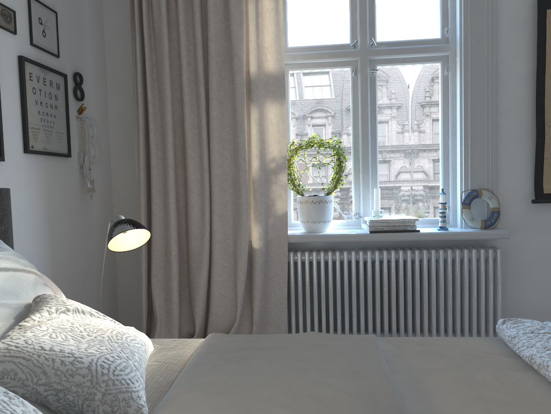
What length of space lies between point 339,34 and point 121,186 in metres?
1.60

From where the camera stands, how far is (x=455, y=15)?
2.72 metres

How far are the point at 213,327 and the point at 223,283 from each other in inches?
9.8

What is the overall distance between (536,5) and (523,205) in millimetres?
1093

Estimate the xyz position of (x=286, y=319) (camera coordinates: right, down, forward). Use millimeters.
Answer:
(63, 589, 2717)

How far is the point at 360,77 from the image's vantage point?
9.19 ft

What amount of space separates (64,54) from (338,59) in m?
1.49

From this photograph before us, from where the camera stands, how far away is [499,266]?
2581mm

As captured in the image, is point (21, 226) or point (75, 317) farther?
point (21, 226)

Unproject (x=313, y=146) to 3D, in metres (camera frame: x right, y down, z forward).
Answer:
(0.22, -0.40, 2.76)

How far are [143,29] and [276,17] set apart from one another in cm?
72

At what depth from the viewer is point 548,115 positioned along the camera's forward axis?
2.60 meters

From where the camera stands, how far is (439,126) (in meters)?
2.82

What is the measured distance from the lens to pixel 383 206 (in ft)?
9.47

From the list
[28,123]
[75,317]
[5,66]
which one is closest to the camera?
[75,317]

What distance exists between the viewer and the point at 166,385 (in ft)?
3.99

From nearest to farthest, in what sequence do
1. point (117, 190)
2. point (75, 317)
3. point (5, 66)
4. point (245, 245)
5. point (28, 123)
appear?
point (75, 317) < point (5, 66) < point (28, 123) < point (245, 245) < point (117, 190)

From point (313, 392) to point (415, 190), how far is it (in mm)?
2113

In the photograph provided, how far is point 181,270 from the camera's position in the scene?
266 cm

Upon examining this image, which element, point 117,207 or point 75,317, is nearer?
point 75,317

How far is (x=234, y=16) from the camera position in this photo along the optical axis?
2.51m

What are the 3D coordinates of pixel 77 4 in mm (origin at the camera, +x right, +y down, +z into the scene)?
(-1062, -1135, 2561)

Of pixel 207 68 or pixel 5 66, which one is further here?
pixel 207 68
